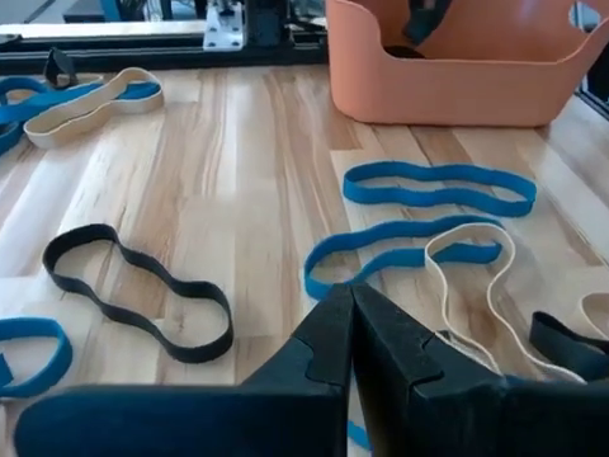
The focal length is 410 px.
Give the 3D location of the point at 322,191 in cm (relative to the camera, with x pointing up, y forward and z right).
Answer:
(3.2, 34.9, 1.6)

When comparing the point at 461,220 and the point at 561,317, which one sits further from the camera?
the point at 461,220

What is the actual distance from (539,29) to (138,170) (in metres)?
0.472

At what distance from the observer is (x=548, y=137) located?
41.2 cm

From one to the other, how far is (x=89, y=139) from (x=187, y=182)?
13.1cm

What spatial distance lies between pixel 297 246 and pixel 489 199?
0.524 ft

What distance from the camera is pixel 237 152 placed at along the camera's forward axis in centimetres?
39.1

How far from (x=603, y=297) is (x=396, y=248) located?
0.138 metres

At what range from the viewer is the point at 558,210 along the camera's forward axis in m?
0.331

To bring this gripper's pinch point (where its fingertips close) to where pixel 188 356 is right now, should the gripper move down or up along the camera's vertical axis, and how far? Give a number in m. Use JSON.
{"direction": "down", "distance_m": 0.052}

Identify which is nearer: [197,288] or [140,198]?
[197,288]

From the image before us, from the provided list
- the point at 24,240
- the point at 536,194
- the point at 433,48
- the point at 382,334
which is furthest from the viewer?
the point at 433,48

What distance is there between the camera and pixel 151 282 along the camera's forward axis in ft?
0.913

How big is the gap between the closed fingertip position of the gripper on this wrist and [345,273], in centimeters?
17.5

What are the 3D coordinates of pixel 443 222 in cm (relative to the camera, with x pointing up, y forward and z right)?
(0.4, 30.7, 10.5)

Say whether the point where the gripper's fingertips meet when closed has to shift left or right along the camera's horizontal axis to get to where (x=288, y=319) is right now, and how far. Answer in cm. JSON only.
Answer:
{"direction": "left", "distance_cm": 2.3}

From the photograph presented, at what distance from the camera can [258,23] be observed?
516 mm

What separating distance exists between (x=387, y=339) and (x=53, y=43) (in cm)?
63.8

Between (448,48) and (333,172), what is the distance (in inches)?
11.09

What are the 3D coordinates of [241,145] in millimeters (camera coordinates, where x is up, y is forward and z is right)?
(80, 400, -60)

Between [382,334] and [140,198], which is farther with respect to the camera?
[140,198]

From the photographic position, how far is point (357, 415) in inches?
8.33

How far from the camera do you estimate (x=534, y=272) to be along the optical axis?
0.929 feet

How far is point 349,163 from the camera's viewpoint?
14.92 inches

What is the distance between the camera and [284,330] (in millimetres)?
251

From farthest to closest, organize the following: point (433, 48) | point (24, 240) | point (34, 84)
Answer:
1. point (433, 48)
2. point (34, 84)
3. point (24, 240)

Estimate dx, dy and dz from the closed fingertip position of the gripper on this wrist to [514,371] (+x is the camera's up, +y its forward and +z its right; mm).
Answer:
(-61, 119, 106)
